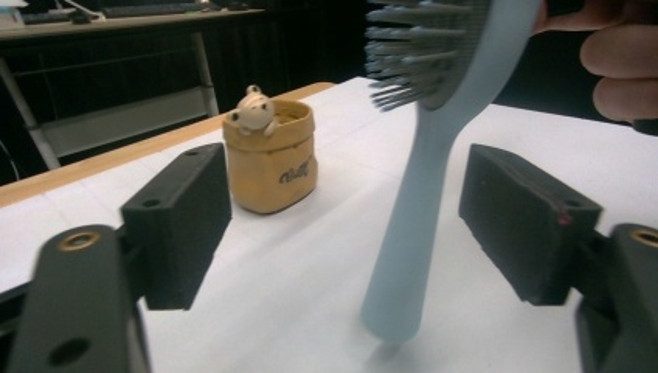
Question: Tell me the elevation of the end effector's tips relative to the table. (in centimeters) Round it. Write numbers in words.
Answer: Twelve centimetres

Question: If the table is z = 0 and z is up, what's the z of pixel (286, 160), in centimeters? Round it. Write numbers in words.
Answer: Five centimetres

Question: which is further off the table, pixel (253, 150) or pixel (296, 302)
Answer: Pixel (253, 150)

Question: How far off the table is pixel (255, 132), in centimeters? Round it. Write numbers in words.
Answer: Eight centimetres

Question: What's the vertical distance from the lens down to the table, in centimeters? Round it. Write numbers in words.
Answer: Eighteen centimetres

